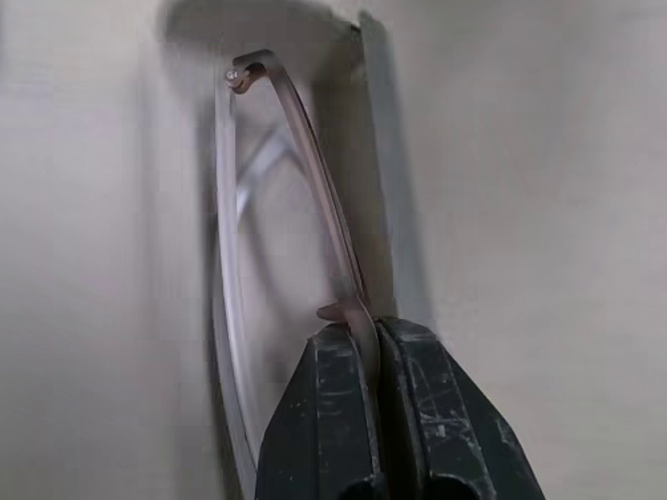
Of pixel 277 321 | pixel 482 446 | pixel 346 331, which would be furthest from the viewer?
pixel 277 321

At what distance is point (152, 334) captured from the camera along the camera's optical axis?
0.433 ft

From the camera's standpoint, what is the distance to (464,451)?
0.206ft

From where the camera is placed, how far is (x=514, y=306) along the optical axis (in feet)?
0.43

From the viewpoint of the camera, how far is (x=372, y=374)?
0.08 meters

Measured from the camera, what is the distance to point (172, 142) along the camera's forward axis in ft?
0.48

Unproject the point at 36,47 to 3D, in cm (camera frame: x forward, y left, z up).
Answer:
(16.2, 9.3, 6.4)

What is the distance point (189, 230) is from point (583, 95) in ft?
0.37

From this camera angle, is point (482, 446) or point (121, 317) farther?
point (121, 317)

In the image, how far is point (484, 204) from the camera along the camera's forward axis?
0.455 ft

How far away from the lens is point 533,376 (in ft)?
0.42

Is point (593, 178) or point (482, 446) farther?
point (593, 178)

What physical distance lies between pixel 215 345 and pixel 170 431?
2.4cm

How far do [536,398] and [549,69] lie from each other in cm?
8.9

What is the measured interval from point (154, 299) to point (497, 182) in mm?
95

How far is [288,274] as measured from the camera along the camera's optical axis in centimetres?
13.0

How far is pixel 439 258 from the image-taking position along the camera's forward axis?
0.442 ft

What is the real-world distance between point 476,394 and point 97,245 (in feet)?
0.36

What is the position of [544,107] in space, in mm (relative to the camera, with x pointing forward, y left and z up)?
(145, -57, 39)

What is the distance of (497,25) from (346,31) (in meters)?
0.05

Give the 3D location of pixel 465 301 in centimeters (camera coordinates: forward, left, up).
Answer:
(13.2, -3.3, -1.3)

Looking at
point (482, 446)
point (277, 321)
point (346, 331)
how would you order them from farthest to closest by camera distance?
point (277, 321)
point (346, 331)
point (482, 446)
